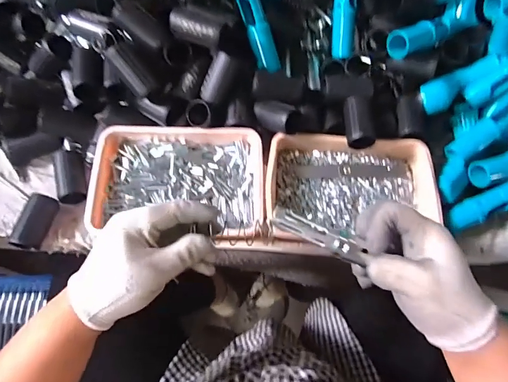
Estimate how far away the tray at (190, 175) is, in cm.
43.9
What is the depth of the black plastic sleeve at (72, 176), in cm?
44.9
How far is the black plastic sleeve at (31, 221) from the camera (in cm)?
41.6
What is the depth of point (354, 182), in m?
0.426
